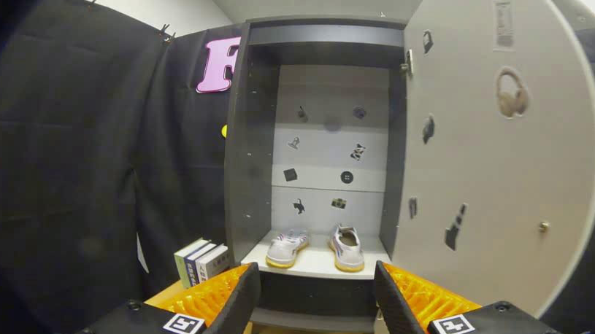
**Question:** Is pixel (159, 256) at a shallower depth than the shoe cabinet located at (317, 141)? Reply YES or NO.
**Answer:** NO.

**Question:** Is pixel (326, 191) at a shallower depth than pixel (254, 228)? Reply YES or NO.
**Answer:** NO.

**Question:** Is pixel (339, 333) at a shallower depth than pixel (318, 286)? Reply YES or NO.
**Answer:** YES.

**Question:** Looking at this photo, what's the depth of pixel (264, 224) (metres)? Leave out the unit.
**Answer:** 0.660

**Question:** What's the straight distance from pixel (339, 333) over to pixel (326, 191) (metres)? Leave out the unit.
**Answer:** 0.502

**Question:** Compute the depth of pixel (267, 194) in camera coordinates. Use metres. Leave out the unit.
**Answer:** 0.688

